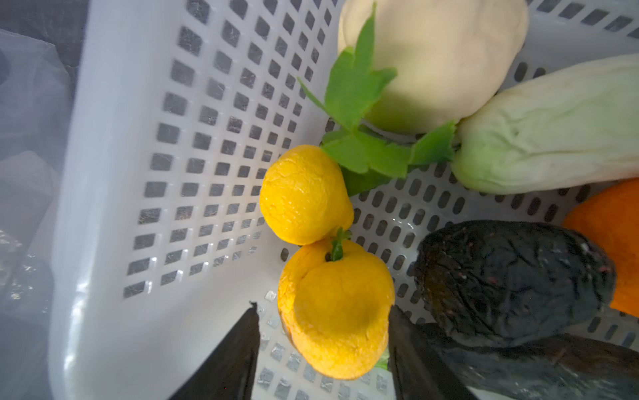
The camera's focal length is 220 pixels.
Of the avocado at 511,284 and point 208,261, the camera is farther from point 208,261.
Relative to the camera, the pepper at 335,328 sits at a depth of 9.9 centimetres.
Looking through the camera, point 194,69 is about 8.2 centimetres away.
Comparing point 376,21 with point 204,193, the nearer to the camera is point 376,21.
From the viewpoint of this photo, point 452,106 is 8.9 centimetres away.
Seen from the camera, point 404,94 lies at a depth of 8.6 centimetres.
